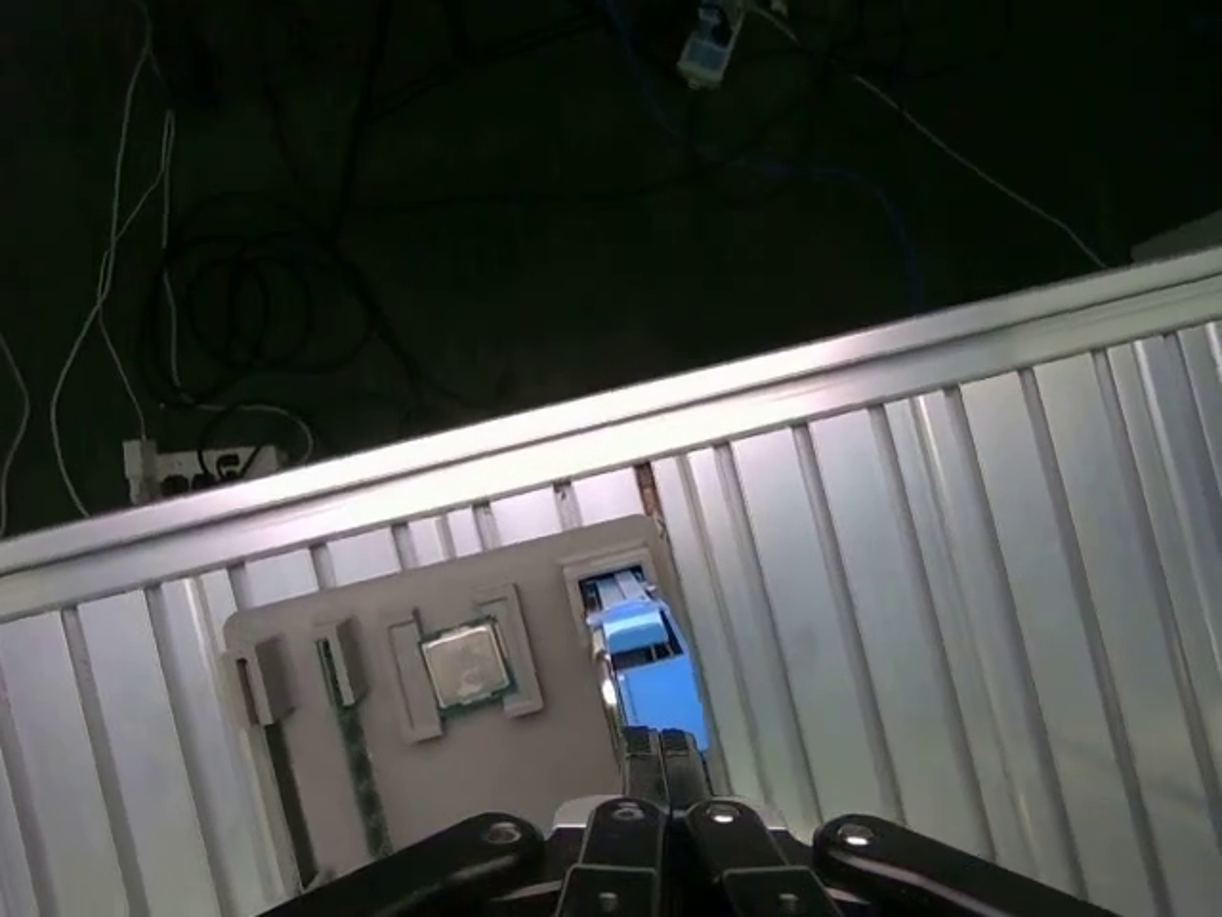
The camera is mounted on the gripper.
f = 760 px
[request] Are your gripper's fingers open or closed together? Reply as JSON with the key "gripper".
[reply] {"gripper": "closed"}
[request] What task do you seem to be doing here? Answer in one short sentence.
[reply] You seem to be handling computer parts held in a fixture on the workbench.
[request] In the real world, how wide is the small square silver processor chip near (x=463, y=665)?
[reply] 1.3in or so.
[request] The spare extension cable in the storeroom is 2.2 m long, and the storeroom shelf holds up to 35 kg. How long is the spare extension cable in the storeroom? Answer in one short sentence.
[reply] The spare extension cable is 2.2 m long.
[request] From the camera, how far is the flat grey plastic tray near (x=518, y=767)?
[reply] 13.8in from the camera.
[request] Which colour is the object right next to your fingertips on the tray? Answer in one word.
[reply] Blue
